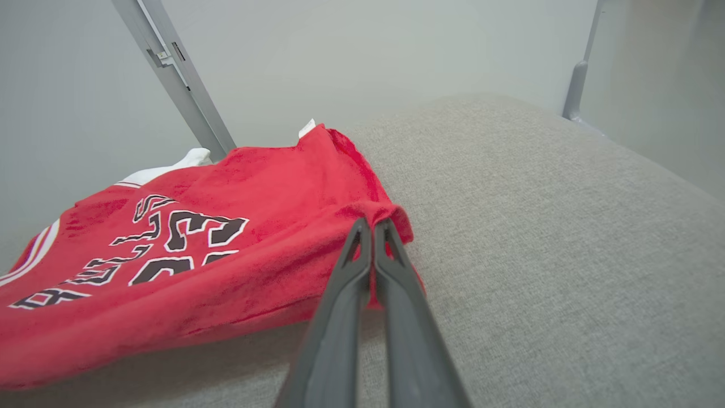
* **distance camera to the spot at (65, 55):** 19.7 in
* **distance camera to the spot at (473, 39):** 25.7 in
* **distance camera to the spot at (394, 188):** 10.4 in
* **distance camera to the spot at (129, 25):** 19.8 in
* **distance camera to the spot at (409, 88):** 27.2 in
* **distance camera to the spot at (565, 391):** 5.3 in
